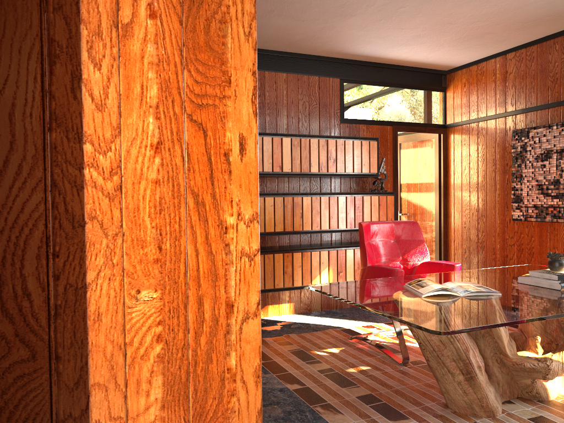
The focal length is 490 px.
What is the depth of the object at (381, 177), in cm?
499.7
